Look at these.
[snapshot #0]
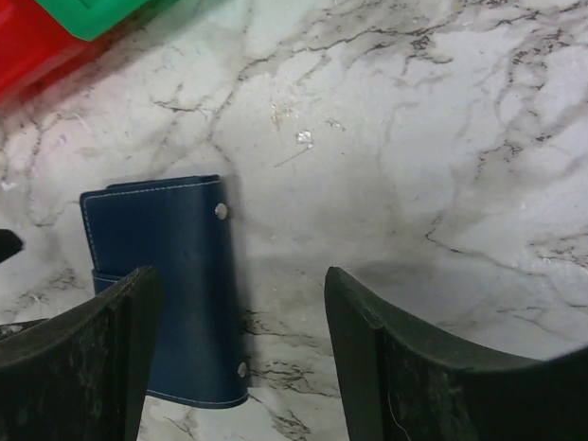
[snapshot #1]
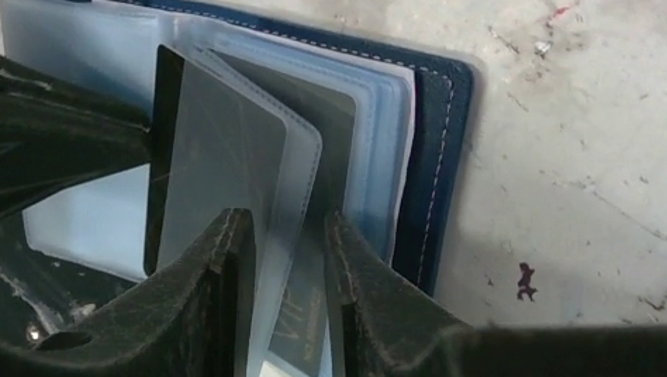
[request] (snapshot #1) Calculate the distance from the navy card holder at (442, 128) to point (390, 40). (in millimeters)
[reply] 24 mm.
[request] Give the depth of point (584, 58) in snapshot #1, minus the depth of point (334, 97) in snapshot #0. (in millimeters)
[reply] -38 mm.
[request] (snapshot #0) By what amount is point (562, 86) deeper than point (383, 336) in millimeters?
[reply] 43 mm.
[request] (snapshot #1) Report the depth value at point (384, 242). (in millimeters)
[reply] 151 mm.
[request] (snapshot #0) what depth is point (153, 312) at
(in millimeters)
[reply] 132 mm.
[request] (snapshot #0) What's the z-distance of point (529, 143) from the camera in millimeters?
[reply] 135 mm.
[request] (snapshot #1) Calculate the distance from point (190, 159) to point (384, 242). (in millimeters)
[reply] 62 mm.
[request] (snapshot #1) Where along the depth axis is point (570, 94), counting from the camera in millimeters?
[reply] 123 mm.
